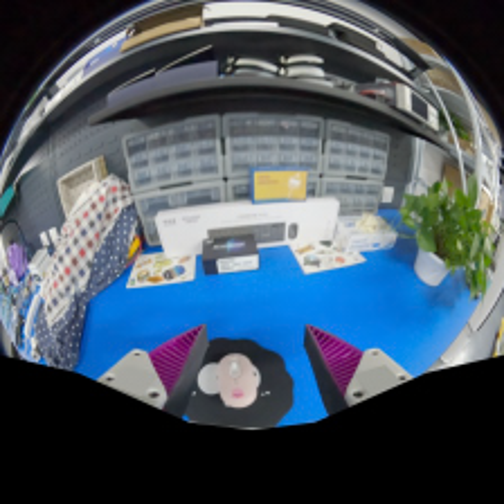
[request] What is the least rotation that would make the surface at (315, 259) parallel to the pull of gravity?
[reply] 90°.
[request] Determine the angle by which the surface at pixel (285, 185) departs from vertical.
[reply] 1°.
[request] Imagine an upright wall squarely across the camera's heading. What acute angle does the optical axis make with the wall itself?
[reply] 53°.
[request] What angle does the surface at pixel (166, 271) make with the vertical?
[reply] 88°.
